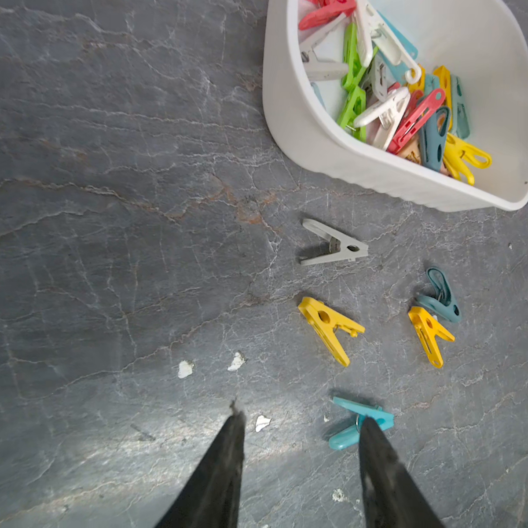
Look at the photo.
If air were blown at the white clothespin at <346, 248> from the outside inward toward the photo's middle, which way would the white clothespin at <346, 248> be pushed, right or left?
Left.
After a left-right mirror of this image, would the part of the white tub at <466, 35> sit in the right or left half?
Left.
